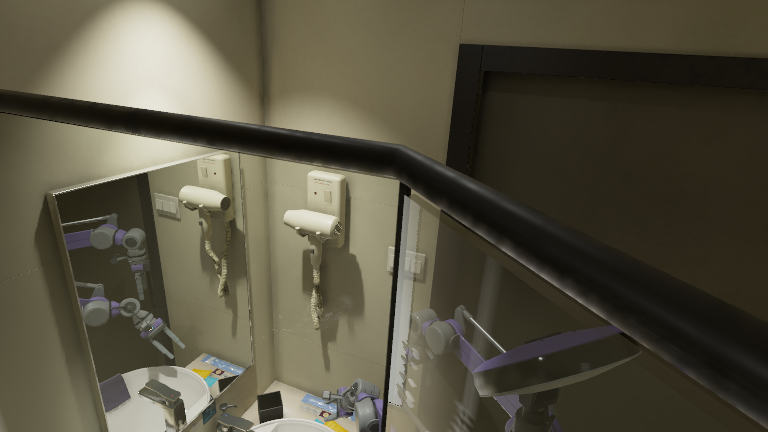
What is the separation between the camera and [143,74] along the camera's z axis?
93.5 centimetres

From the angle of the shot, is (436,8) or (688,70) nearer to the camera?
(688,70)

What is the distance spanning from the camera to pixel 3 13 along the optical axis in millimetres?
688

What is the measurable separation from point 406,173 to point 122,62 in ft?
2.95

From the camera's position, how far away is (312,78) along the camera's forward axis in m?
1.24

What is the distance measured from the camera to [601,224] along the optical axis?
1122mm

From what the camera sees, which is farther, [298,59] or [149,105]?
[298,59]

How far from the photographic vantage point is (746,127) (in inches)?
37.04

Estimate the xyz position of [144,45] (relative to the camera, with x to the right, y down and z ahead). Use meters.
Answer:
(-0.530, -0.377, 0.924)

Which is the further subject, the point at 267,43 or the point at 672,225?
the point at 267,43

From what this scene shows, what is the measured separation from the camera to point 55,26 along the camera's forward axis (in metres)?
0.76

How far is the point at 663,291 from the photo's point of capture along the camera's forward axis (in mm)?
119

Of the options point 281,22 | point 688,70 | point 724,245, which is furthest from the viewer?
point 281,22

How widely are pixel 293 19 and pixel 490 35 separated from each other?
567mm

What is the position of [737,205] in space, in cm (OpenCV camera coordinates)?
(83.9, -2.5, 99.2)

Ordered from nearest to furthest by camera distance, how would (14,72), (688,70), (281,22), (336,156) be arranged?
(336,156) → (14,72) → (688,70) → (281,22)

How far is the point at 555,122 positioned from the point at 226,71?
90.1 cm

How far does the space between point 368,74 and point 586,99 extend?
57.3cm

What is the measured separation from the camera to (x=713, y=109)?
95.4cm

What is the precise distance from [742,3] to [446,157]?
26.83 inches

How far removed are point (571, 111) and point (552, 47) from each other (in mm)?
176

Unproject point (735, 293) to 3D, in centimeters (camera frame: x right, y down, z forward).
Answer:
(88.3, 19.5, 105.1)

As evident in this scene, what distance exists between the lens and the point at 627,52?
921 millimetres
